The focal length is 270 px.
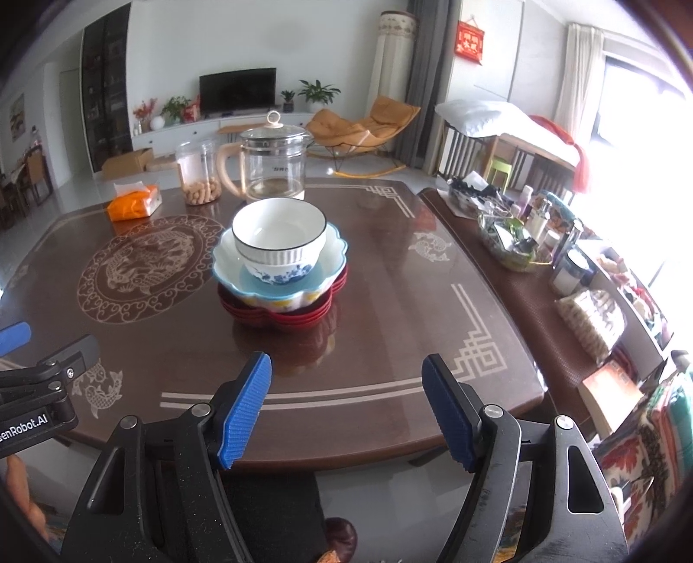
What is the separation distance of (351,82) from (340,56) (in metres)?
0.340

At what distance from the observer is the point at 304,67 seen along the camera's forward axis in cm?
209.3

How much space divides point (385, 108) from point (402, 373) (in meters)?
2.419

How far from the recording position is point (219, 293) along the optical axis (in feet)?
1.017

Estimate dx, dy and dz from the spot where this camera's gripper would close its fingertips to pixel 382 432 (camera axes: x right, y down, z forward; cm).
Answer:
(4.1, 12.3, 12.9)

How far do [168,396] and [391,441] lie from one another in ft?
0.865

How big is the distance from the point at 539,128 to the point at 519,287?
1.827 meters

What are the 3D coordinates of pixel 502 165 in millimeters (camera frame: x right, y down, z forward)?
(1270, -963, 1693)

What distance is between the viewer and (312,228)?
0.325 metres

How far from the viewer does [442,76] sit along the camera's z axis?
1726 millimetres

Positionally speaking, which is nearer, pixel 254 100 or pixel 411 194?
pixel 411 194

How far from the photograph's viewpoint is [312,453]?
235 mm

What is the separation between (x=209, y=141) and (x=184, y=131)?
8.463 feet

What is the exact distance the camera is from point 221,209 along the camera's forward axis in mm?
564

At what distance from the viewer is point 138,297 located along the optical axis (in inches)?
13.75

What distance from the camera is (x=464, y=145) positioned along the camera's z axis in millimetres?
1839

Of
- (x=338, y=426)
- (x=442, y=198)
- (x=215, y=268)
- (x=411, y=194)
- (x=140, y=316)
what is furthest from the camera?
(x=442, y=198)

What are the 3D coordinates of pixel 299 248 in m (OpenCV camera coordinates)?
(-0.046, -0.040, 0.273)

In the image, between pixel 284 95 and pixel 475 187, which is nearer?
pixel 475 187

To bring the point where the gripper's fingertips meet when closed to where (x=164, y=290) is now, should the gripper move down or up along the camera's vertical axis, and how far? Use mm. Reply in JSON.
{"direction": "up", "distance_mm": 30}

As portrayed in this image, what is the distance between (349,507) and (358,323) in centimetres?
67.7

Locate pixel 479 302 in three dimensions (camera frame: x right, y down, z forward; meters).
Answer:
(0.235, 0.027, 0.419)

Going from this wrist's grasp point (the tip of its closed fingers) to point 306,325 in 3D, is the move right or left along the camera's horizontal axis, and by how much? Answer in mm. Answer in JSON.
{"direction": "left", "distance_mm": 44}

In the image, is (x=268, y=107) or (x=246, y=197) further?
(x=268, y=107)

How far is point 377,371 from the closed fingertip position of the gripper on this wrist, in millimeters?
202

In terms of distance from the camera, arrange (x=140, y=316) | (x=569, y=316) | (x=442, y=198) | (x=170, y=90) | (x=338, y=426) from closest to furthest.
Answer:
1. (x=338, y=426)
2. (x=140, y=316)
3. (x=569, y=316)
4. (x=442, y=198)
5. (x=170, y=90)

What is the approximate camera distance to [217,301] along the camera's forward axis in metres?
0.367
